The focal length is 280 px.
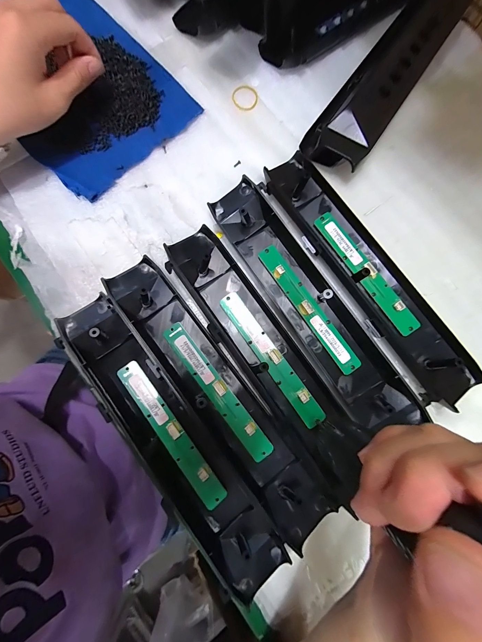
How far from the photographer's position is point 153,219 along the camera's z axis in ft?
0.903

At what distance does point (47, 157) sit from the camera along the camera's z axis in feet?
0.904

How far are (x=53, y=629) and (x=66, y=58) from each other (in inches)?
16.82

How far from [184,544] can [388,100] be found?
1252mm

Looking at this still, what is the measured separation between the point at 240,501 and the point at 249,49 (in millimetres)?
471

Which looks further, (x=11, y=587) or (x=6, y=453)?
(x=6, y=453)

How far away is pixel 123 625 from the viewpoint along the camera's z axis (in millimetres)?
797

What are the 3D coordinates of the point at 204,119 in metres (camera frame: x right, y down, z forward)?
(-0.041, -0.221, 0.290)

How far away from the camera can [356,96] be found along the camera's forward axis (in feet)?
0.840

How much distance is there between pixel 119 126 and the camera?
0.282 metres

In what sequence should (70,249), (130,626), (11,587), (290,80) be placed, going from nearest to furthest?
(11,587)
(70,249)
(290,80)
(130,626)

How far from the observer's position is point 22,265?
27.2 centimetres

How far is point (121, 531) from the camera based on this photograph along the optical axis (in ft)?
1.093

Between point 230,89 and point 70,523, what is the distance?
44.9 cm

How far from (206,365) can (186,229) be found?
13.6 centimetres

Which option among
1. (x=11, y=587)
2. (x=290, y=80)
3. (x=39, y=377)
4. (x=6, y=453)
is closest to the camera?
(x=11, y=587)

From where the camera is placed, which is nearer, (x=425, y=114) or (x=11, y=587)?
(x=11, y=587)

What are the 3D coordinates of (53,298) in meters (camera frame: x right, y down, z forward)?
(-0.182, -0.023, 0.265)

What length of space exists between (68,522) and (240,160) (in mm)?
366

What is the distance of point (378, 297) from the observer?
0.265 meters

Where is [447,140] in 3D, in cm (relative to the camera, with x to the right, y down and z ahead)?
(23.1, -20.4, 30.4)

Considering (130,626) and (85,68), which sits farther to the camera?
(130,626)

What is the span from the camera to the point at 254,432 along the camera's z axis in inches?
9.69
